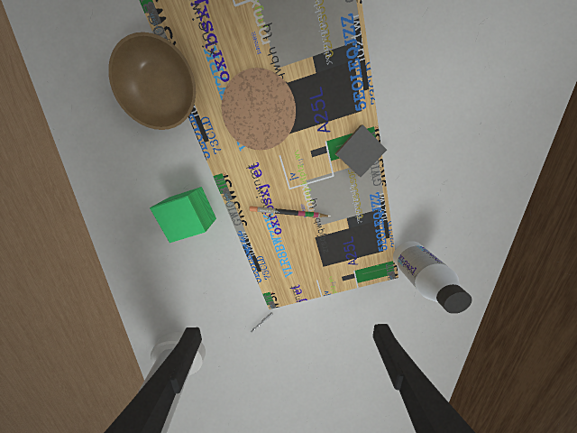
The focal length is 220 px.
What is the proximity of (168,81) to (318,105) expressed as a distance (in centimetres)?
17.4

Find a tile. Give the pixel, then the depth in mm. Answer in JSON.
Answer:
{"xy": [361, 151], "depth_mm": 270}

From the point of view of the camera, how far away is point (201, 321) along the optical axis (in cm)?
37.5

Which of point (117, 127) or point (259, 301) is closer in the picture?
point (117, 127)

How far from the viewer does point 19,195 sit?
3.565 ft

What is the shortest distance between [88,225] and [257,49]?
328 mm

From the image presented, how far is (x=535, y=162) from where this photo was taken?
288mm

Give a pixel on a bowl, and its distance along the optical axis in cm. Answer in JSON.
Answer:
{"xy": [151, 80], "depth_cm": 24.3}

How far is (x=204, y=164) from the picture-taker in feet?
0.922

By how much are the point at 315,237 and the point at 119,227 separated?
11.16 inches

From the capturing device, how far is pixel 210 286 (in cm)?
34.9

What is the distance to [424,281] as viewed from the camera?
263mm

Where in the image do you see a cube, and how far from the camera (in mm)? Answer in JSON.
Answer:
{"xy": [184, 215], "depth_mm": 254}

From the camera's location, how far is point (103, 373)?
155.9 centimetres

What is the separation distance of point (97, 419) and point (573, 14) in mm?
3025

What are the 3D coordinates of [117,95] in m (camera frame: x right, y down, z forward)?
(-0.182, -0.129, 0.230)

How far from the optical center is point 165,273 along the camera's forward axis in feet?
1.114

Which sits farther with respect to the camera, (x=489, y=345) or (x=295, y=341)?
(x=489, y=345)

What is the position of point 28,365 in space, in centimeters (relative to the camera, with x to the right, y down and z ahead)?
(-182.9, 104.9, 151.7)

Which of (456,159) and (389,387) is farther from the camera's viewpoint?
(389,387)

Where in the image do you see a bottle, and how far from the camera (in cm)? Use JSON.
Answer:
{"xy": [431, 277], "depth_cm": 25.8}

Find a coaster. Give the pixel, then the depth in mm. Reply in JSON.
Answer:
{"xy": [258, 108], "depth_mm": 255}

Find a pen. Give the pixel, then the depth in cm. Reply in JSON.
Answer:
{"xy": [287, 212], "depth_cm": 29.8}
